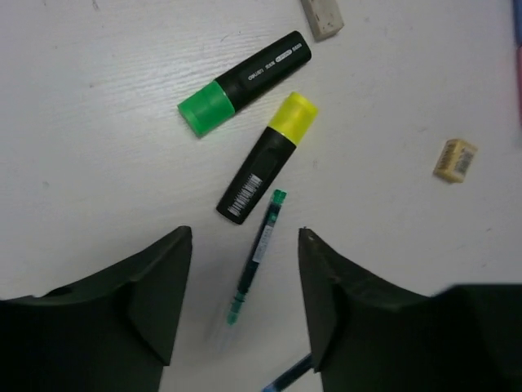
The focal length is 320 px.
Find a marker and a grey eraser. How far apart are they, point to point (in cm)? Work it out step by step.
Marker: at (231, 91), depth: about 22.2 cm
Grey eraser: at (323, 14), depth: about 23.3 cm
Gap in the image plane: about 9.1 cm
Depth gap = 23.3 - 22.2 = 1.1 cm
Distance = sqrt(gap in the image plane^2 + depth gap^2) = sqrt(9.1^2 + 1.1^2) = 9.2 cm
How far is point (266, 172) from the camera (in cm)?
23.5
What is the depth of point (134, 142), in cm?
22.8
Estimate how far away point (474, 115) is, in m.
0.28
